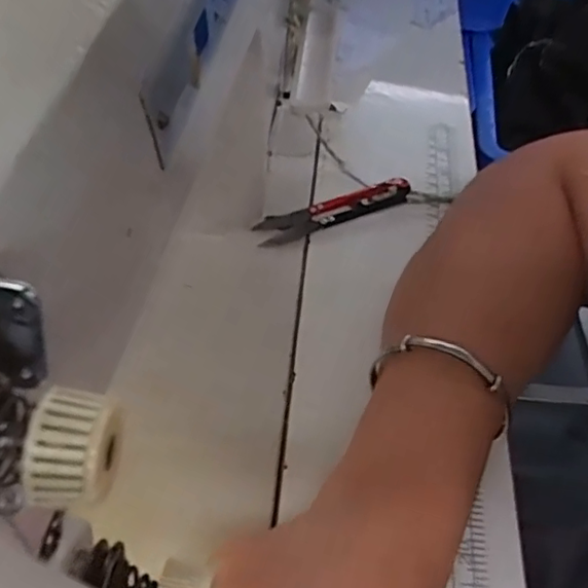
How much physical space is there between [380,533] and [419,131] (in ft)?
0.991

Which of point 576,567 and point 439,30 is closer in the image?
point 576,567

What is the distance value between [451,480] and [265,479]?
0.295 feet

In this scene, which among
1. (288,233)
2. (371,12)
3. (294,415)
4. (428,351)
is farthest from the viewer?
(371,12)

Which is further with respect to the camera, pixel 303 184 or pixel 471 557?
pixel 303 184

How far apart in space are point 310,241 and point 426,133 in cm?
13.4

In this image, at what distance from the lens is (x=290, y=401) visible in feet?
1.066

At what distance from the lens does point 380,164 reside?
42.2cm

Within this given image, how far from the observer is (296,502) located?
0.292 meters

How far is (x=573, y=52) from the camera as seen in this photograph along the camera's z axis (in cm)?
68.6

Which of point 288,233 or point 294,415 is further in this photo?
point 288,233

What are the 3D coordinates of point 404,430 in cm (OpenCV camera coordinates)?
(4.6, 5.7, 26.3)

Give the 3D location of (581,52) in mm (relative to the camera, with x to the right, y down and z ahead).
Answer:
(314, -263, 689)

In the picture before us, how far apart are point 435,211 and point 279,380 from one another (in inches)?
6.42

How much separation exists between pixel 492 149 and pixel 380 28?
0.474 feet

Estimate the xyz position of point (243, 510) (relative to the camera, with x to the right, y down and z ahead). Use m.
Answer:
(-0.023, 0.098, 0.287)

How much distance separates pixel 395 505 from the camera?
240 mm

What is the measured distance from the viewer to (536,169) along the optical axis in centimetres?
34.2

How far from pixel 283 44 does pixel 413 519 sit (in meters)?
0.295

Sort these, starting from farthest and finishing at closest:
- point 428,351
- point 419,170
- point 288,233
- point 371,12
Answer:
point 371,12 → point 419,170 → point 288,233 → point 428,351

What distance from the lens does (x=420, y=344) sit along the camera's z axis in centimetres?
28.0

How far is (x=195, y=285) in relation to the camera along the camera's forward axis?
360 mm

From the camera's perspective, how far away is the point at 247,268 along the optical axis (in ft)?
1.225
